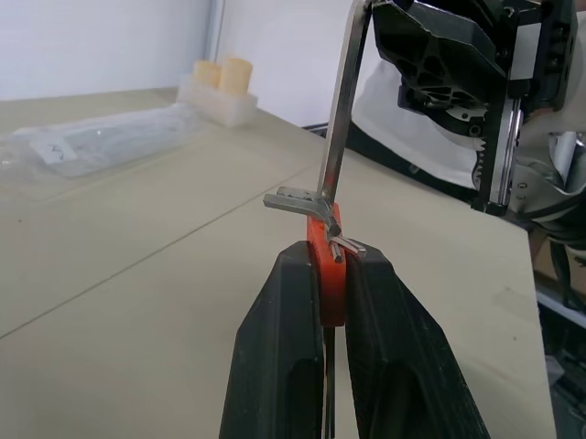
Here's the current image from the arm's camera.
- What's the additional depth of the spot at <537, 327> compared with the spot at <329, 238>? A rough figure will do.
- 33cm
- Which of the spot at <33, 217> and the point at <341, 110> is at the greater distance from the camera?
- the spot at <33, 217>
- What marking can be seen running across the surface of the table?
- A thin, dark straight line, like a seam, runs diagonally across it.
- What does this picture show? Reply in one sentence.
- Two dark gripper fingers hold a red-orange piece with metal parts over a beige table, with black machinery at the upper right and a clear plastic bag and a small container further back.
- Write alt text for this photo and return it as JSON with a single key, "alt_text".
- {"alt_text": "Black gripper fingers holding a red-orange object with metal parts above a pale tabletop, with a clear plastic bag and a small bin in the background."}
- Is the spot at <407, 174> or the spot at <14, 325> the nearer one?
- the spot at <14, 325>
